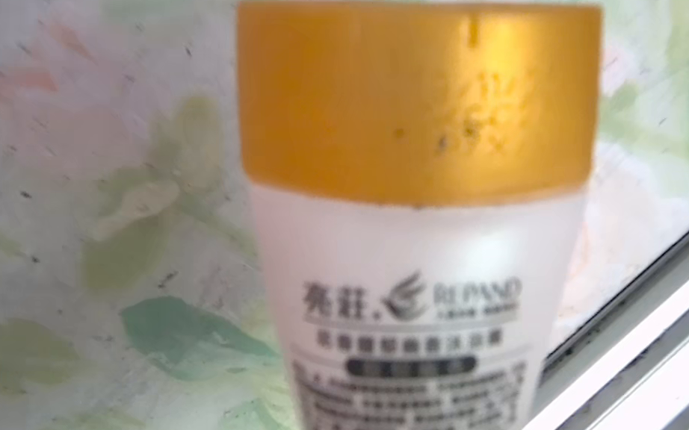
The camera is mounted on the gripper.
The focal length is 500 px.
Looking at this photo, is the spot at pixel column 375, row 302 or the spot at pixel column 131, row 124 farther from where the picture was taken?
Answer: The spot at pixel column 131, row 124
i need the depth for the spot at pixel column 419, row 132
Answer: Approx. 4.9 cm
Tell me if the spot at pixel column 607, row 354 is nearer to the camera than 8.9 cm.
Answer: No
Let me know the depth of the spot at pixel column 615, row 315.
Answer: Approx. 17.4 cm
